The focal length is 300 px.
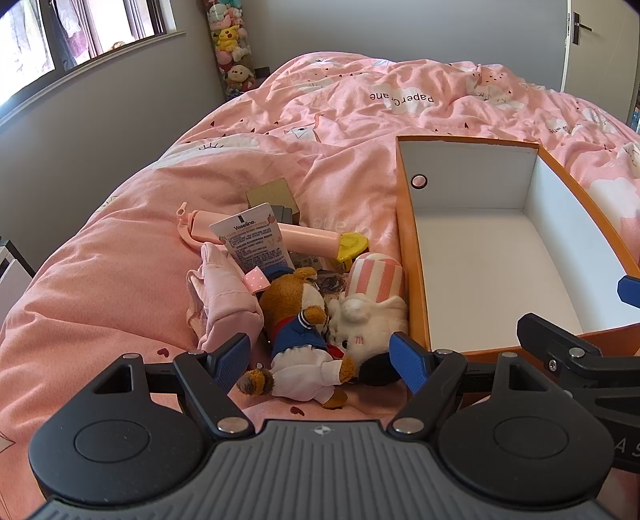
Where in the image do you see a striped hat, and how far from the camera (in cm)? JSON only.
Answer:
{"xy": [375, 279], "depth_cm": 25.5}

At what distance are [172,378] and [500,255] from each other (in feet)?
1.244

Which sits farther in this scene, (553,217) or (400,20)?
(400,20)

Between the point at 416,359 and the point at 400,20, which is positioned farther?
the point at 400,20

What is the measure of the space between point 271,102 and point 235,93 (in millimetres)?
1554

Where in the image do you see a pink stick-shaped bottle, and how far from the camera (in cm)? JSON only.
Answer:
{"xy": [304, 234], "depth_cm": 28.8}

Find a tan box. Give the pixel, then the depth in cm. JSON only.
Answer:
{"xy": [274, 194], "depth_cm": 38.9}

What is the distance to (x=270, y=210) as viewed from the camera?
0.245m

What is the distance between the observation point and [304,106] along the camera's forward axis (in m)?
0.670

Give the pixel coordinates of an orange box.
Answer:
(412, 256)

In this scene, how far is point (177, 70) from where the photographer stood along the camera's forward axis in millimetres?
1437

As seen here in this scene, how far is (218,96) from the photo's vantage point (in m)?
1.892

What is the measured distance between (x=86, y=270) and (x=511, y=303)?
43.0cm

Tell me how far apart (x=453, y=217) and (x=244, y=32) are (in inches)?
85.02

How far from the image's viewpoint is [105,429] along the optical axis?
0.048 meters

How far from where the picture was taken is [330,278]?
337mm

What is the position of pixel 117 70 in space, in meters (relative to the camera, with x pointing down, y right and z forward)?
(-1.022, -1.053, 1.017)

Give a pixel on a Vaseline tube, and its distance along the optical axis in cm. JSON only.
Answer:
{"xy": [256, 240], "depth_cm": 25.8}

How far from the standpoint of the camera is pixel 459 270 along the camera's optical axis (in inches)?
13.10

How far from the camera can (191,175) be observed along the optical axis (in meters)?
0.387

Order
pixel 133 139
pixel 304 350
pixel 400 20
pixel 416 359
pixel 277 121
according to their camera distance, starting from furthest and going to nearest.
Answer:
pixel 400 20 → pixel 133 139 → pixel 277 121 → pixel 304 350 → pixel 416 359

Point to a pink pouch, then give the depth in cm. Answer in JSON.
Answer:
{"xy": [224, 296], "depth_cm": 19.2}

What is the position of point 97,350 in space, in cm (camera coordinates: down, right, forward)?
(6.0, -16.1, 16.5)
